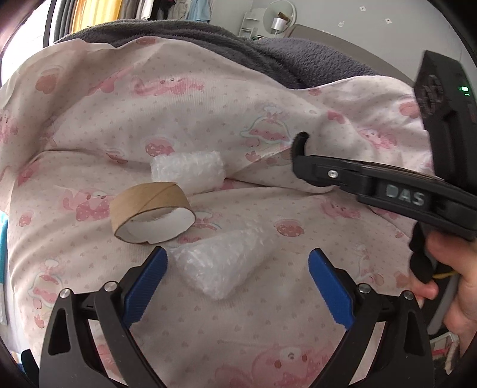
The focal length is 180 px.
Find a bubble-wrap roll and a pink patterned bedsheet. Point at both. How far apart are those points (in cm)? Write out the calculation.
Bubble-wrap roll: pixel (187, 172), depth ≈ 13.8 cm
Pink patterned bedsheet: pixel (89, 125), depth ≈ 13.2 cm
Offset in the image plane ≈ 12.5 cm
Depth offset = 13.8 − 13.2 = 0.6 cm
Straight-line distance = √(offset in the image plane² + depth offset²) = √(12.5² + 0.6²) = 12.5 cm
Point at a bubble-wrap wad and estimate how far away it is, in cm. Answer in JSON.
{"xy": [221, 265], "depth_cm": 9.6}
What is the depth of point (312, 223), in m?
0.175
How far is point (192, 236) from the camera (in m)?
0.134
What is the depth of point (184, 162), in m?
0.140
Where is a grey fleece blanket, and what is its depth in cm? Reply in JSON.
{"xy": [268, 56], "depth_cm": 24.6}
